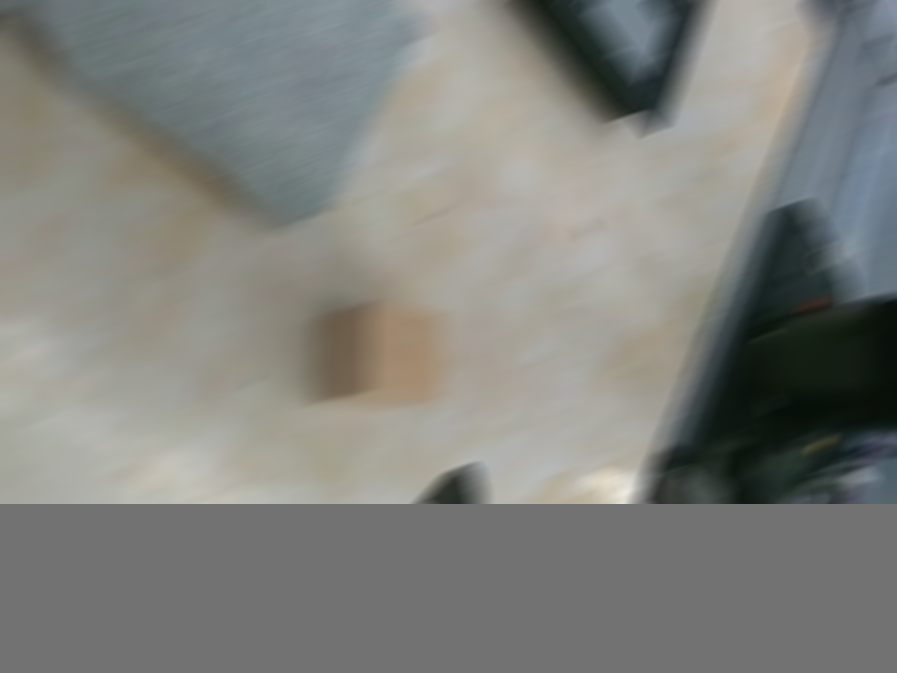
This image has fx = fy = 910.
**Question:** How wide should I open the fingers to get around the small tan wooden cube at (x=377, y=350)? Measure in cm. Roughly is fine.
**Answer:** ~4 cm

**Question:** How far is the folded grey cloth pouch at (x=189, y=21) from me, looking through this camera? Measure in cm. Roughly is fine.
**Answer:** ~21 cm

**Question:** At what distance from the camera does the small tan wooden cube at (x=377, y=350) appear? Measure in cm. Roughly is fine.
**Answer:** ~24 cm

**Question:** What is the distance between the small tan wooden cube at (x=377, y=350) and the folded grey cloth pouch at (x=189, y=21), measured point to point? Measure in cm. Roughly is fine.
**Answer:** ~9 cm

